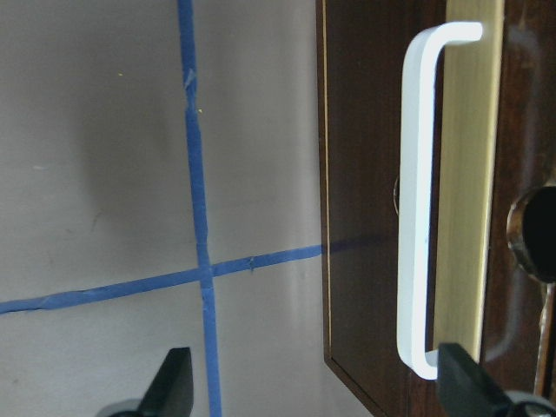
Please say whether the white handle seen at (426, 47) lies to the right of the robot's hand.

Yes

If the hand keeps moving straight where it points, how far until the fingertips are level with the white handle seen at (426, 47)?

1.7 centimetres

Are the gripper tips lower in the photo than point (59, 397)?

No

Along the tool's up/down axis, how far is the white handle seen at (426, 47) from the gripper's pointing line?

12.2 centimetres up

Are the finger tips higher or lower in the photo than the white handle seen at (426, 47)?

Lower

